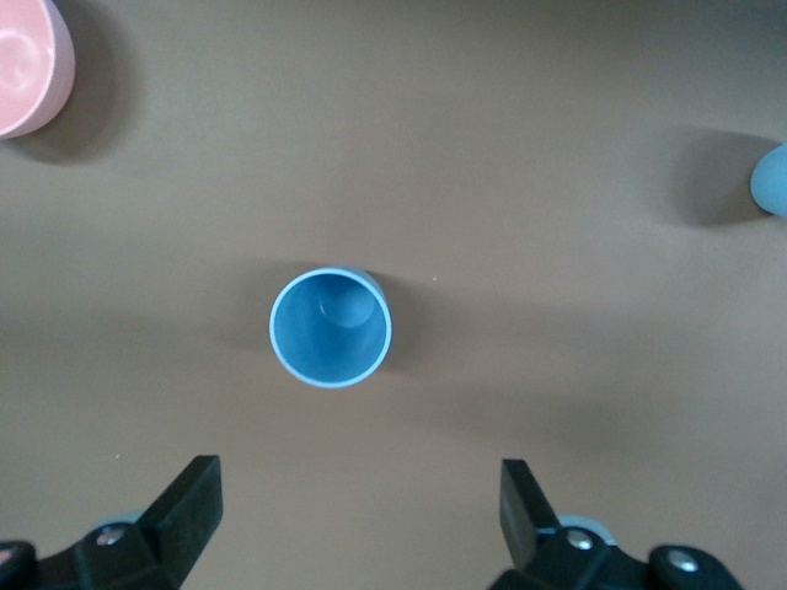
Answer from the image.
Q1. how much sideways and how much vertical for the gripper to target the pink bowl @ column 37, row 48
Answer in a sentence.
A1. For the TCP to aim directly at the pink bowl, the required in-plane correction is 26.3cm left and 22.6cm up.

Q2. Does the blue cup @ column 332, row 314 lie closer than 10cm to the tips of the claw? (yes/no)
A2. no

Q3. Along the gripper's pointing direction, would the pink bowl lie beyond a 50cm advance? (yes/no)
A3. no

